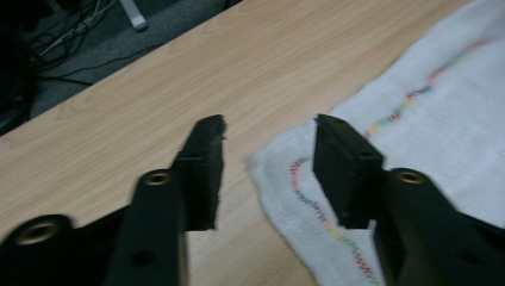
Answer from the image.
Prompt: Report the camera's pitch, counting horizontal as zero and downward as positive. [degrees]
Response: 60

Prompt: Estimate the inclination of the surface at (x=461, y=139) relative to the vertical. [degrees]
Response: 90

